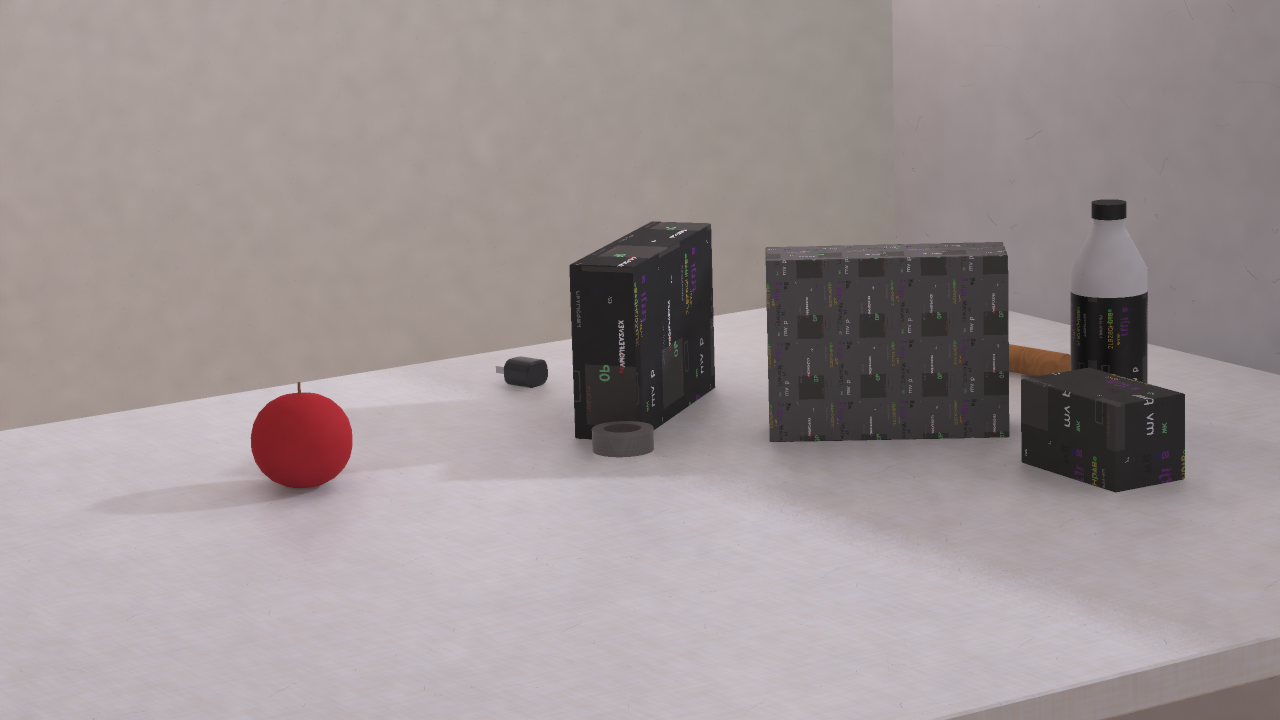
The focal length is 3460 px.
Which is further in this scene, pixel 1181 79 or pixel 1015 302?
pixel 1015 302

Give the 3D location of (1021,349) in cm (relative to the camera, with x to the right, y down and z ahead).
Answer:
(35.0, -1.0, 317.4)

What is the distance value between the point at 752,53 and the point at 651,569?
366.3 centimetres

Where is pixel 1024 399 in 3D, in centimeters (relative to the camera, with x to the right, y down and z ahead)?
(31.6, 3.2, 284.3)

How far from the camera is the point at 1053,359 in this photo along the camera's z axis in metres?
3.143

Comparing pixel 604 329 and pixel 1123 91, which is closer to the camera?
pixel 604 329

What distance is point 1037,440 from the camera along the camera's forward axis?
2835mm

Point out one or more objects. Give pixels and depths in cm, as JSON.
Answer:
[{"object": "box", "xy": [643, 326], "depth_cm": 296.9}, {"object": "bottle", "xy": [1109, 298], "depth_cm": 294.4}]

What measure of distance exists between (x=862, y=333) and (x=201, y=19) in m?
2.721

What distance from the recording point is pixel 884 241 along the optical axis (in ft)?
21.100

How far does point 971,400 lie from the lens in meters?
2.940

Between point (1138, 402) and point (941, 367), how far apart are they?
23.3 cm

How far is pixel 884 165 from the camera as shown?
640.3 centimetres

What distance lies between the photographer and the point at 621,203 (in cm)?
603.2

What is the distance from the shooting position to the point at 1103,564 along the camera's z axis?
2.552 meters

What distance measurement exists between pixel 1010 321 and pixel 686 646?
111.3 centimetres

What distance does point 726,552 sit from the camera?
102.95 inches

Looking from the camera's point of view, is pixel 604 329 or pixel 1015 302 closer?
pixel 604 329
